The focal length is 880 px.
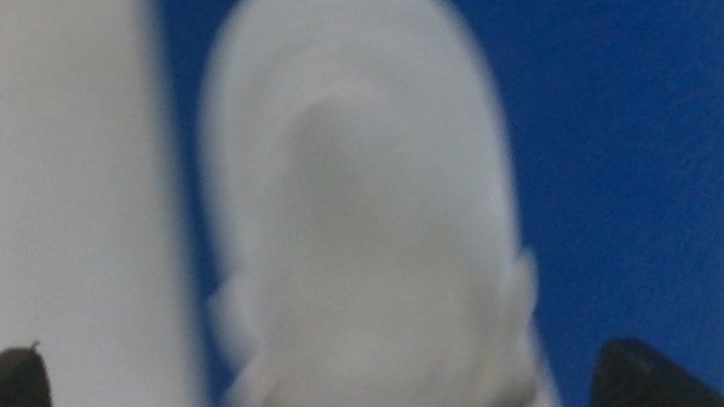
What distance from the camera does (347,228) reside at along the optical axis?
0.156 meters

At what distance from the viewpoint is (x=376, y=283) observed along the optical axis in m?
0.158

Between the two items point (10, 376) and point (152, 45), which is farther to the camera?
point (152, 45)

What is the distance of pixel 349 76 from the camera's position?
0.151 m

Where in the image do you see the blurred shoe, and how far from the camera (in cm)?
[370, 232], 15.6 cm

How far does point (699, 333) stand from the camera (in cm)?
18.0

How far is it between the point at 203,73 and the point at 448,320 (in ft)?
0.204

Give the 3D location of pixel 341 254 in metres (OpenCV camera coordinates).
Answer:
(-0.004, 0.009, 0.157)

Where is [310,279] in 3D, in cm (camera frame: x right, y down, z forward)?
(-0.9, 1.4, 15.8)

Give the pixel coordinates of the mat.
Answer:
[623,74]

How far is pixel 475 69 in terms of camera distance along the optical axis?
159 millimetres

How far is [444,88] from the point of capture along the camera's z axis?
15.6cm

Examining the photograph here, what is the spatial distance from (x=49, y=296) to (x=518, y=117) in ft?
0.302

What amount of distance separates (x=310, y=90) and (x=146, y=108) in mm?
29

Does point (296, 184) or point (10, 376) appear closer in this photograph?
point (10, 376)

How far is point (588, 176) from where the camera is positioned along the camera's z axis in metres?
0.169

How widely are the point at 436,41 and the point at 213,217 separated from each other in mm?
51

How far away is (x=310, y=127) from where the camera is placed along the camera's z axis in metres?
0.153
